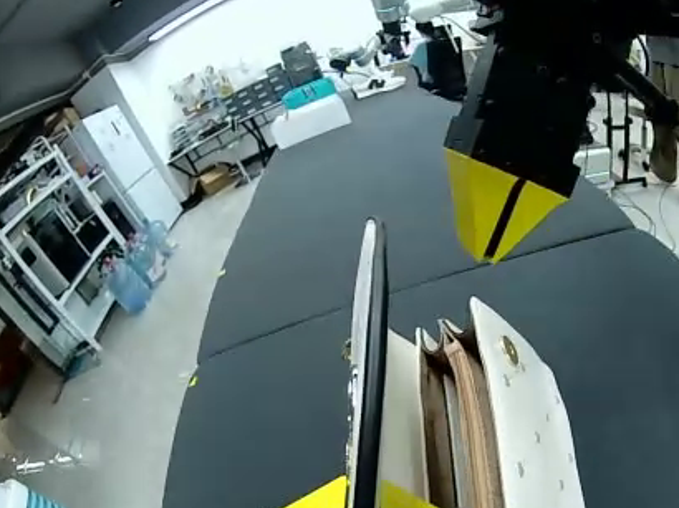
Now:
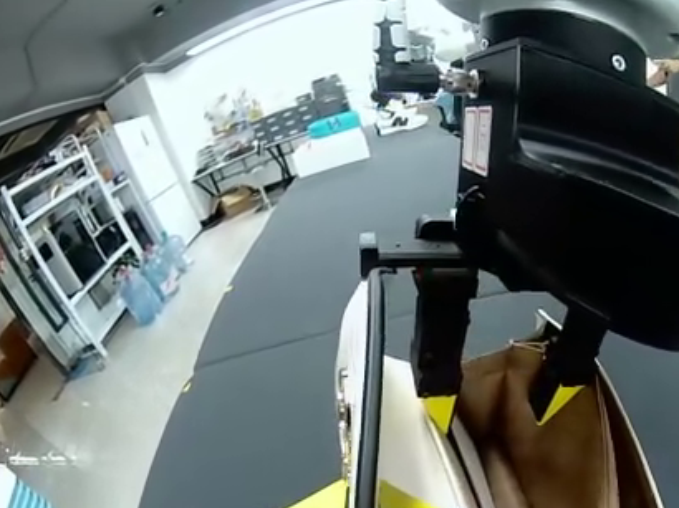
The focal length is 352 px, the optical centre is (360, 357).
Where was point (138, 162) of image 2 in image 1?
[111, 153]
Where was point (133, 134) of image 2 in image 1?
[103, 126]
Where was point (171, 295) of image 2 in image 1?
[159, 280]
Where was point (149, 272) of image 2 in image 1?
[135, 260]
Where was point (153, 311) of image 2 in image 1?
[142, 299]
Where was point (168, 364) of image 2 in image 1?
[164, 351]
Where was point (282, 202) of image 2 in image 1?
[264, 176]
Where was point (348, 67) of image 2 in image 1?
[315, 33]
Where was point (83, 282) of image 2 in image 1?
[69, 280]
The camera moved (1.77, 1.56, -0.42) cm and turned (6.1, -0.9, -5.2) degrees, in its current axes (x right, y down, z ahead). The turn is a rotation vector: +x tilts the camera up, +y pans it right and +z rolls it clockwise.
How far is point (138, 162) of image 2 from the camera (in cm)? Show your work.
Match in image 1: (111, 153)
Lens distortion: too large to triangulate
Estimated depth ≈ 340.2 cm
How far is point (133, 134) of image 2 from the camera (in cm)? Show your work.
Match in image 1: (103, 126)
Lens distortion: too large to triangulate
Estimated depth ≈ 329.8 cm
